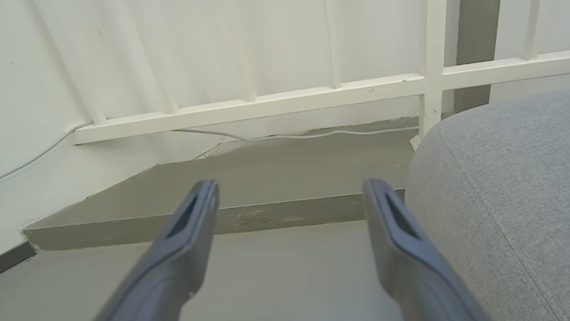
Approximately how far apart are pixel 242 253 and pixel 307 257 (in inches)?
5.65

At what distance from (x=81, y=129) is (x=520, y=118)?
895 millimetres

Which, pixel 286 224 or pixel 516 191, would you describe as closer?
pixel 516 191

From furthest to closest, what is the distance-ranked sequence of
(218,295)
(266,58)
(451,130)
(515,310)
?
(266,58) > (218,295) > (451,130) > (515,310)

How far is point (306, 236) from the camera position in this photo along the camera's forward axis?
31.08 inches

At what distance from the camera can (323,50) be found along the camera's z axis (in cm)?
99.6

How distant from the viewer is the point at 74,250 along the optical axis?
2.919ft

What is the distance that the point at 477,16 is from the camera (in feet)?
2.93

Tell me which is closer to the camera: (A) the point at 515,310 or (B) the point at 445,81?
(A) the point at 515,310

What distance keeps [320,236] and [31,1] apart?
797 millimetres

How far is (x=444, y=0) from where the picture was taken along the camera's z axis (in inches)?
27.47

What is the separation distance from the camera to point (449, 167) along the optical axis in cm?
40.8

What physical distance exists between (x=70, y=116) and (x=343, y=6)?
736mm

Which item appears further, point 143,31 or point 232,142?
point 232,142

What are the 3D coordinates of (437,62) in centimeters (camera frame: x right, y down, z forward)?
(31.6, -20.2, 75.6)

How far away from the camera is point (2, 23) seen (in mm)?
731

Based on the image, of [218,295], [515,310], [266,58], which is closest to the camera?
[515,310]

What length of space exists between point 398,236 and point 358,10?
96.5cm

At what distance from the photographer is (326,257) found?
728 millimetres

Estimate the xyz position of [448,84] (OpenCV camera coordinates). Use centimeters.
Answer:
(35.0, -16.0, 77.8)

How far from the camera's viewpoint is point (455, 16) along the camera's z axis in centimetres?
92.9

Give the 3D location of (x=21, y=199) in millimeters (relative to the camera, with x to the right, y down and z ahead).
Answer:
(-633, 93, 852)

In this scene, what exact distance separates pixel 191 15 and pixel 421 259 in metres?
1.00
